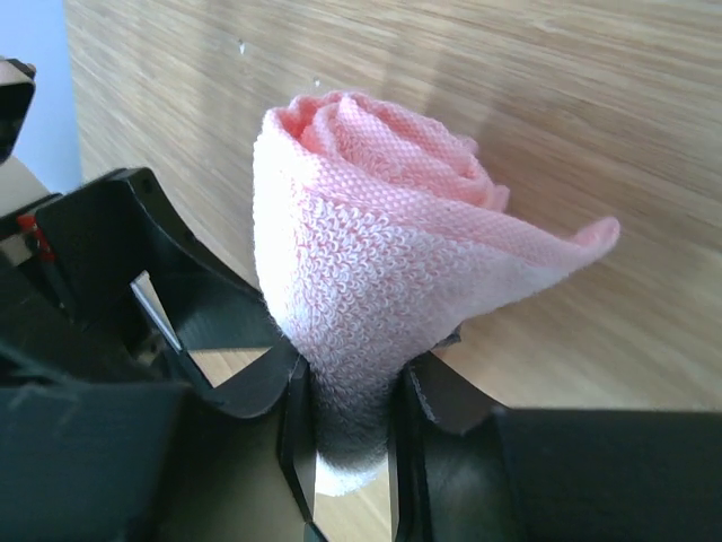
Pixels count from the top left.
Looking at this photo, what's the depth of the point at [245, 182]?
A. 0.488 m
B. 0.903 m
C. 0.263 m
C
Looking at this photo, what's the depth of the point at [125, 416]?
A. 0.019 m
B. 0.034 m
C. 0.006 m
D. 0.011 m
B
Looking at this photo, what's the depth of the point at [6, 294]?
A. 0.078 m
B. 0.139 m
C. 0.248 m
B
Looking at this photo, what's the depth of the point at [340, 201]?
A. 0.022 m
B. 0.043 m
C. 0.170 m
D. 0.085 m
D
